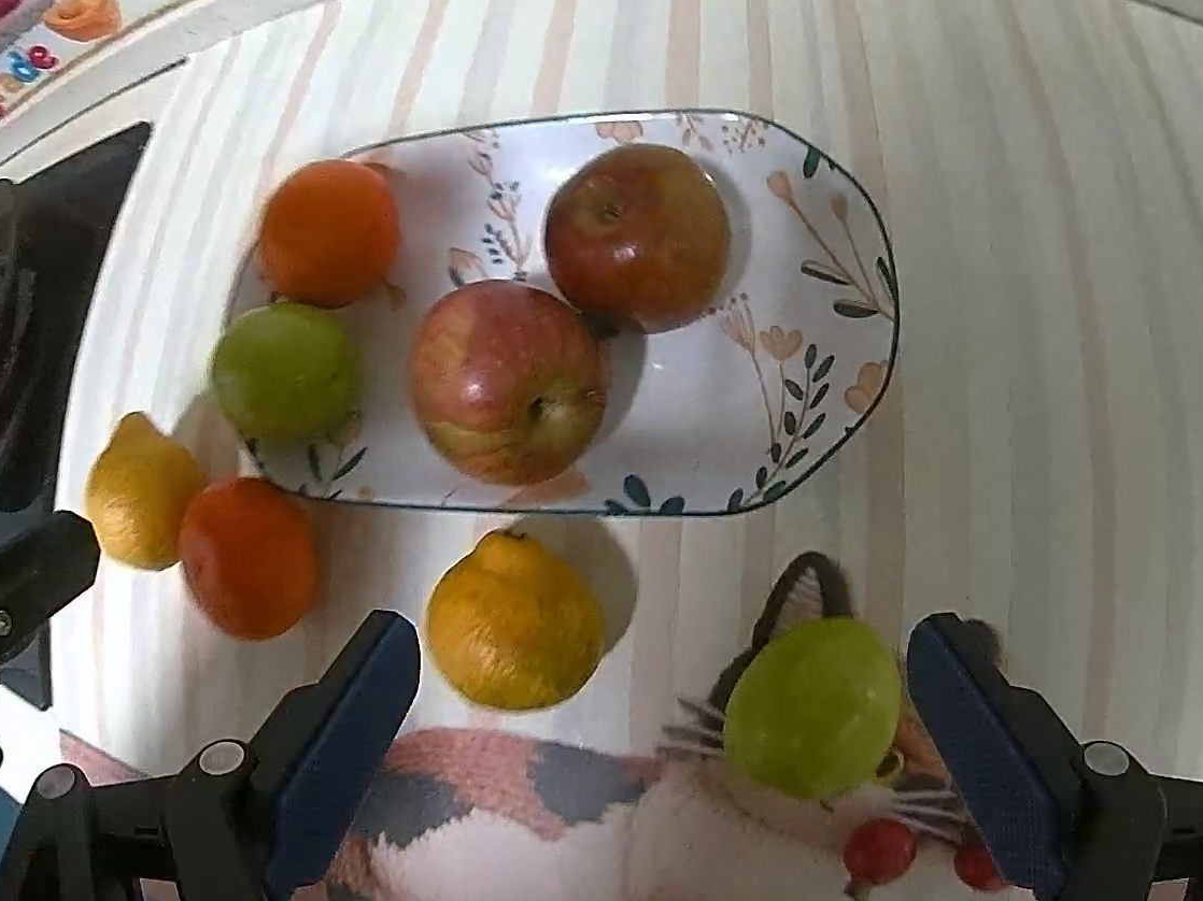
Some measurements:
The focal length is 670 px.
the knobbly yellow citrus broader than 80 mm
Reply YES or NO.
NO.
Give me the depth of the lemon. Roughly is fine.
214 mm.
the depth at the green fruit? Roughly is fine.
210 mm.
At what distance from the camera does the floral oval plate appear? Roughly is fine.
233 mm.
